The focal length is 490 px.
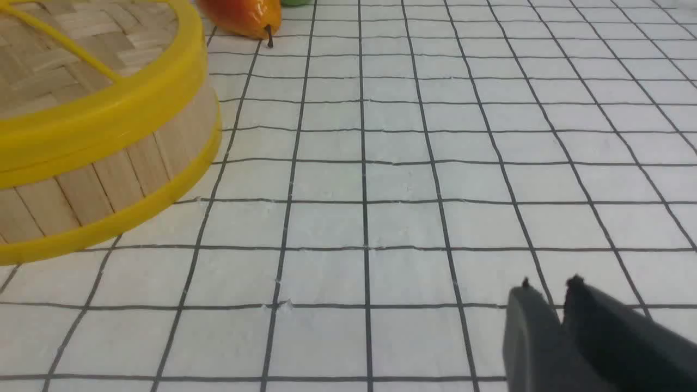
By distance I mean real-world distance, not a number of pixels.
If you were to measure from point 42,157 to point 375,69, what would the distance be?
277 mm

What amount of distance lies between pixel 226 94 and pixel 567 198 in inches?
10.70

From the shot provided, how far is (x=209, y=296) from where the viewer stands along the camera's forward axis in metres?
0.26

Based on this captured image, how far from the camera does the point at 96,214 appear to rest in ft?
0.91

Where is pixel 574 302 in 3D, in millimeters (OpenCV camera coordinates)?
(44, 20, 102)

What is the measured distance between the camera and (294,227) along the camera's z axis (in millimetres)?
296

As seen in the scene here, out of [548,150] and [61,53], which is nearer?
[61,53]

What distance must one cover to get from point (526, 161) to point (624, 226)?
76mm

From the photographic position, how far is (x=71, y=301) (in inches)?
10.09

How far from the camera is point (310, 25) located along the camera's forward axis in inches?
19.77

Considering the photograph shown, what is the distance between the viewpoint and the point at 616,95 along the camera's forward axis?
16.01 inches

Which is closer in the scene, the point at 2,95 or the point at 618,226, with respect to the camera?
the point at 2,95

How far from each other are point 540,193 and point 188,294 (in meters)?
0.22

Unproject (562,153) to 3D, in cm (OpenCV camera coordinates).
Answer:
(14.3, -3.6, 34.8)

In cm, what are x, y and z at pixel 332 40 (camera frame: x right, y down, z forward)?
(-2.6, -16.0, 47.9)

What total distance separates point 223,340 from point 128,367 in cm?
4.3

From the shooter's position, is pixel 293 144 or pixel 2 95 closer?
pixel 2 95

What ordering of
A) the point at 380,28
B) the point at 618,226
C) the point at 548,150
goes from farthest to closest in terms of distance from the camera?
the point at 380,28 > the point at 548,150 > the point at 618,226

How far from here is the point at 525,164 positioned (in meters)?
0.34

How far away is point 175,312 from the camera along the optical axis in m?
0.25

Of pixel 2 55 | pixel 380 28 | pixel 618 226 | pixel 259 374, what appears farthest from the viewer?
pixel 380 28

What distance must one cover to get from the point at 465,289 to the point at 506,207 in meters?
0.07

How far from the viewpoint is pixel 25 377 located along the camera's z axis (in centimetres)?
22.5
